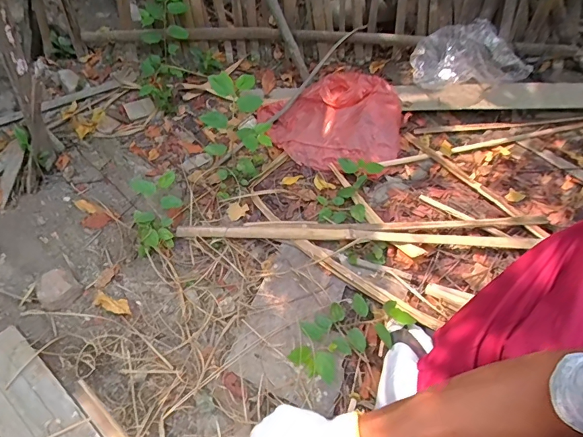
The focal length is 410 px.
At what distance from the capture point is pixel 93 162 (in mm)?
1056

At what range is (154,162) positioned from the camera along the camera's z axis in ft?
3.625

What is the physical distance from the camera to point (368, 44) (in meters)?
1.324

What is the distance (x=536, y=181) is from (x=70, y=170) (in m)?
1.206

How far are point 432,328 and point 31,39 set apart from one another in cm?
136.7

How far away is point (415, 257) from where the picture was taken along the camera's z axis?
921mm

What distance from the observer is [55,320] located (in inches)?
30.50

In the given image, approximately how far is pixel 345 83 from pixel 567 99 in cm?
64.1

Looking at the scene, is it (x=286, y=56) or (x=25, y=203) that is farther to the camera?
(x=286, y=56)

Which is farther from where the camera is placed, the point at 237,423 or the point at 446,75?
the point at 446,75

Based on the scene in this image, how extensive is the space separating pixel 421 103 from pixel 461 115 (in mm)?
124

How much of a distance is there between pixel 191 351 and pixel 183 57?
3.162ft

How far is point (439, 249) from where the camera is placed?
0.960 meters

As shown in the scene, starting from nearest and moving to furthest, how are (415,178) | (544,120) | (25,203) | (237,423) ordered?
(237,423), (25,203), (415,178), (544,120)

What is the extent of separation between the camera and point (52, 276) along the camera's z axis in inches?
31.10

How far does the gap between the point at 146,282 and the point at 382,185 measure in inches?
24.99

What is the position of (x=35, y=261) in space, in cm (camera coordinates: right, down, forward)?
(-55.2, 9.3, 84.8)

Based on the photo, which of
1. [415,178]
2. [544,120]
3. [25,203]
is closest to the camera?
[25,203]

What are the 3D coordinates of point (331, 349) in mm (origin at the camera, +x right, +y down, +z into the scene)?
(70, 235, 740)

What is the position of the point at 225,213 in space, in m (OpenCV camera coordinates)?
(-0.163, -0.013, 0.994)

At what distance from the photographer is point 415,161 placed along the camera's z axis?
44.73 inches

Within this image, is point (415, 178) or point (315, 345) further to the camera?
point (415, 178)

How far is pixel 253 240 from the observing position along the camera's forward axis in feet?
3.068
